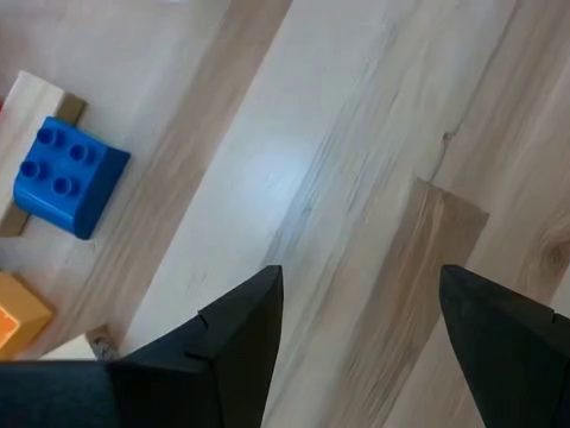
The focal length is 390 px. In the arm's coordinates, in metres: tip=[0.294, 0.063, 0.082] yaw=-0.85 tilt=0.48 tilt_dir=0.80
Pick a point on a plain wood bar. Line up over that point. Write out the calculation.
Plain wood bar: pixel (11, 149)
Going straight down, the gripper lands at: (353, 277)
Error right in the picture ≈ -0.156 m
Error up in the picture ≈ 0.059 m
Picture right, in the arm's axes = (cos(yaw), sin(yaw)) = (cos(-0.85), sin(-0.85)) = (0.660, -0.751)
Picture up, in the arm's axes = (-sin(yaw), cos(yaw)) = (0.751, 0.660)
Move = error right × picture right + error up × picture up = -0.156 × (0.660, -0.751) + 0.059 × (0.751, 0.660) = (-0.059, 0.156) m
Goal = tip + move = (0.294, 0.063) + (-0.059, 0.156) = (0.235, 0.219) m
Length of the move = √((-0.059)² + 0.156²) = 0.167 m
Already lined up (within 0.02 m)? 0.167 ≥ 0.02, so no
